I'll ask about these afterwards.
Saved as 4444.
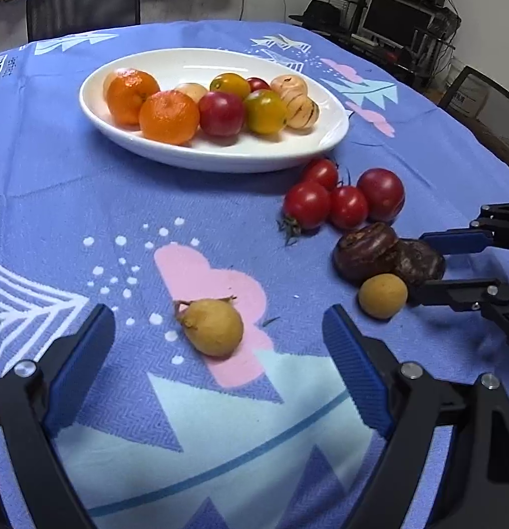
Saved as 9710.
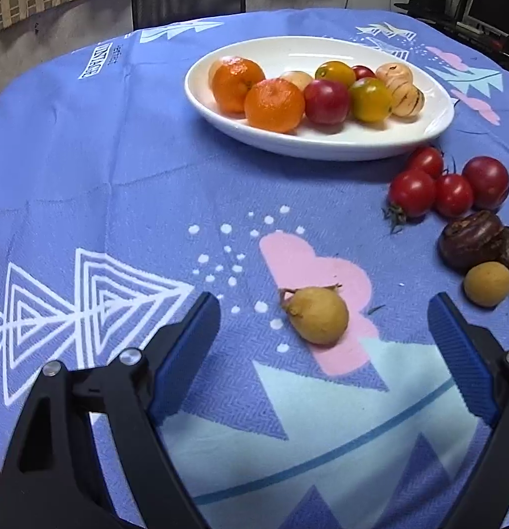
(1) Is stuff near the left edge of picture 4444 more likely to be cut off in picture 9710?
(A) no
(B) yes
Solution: A
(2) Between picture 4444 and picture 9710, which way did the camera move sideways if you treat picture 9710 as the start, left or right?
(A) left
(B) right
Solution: B
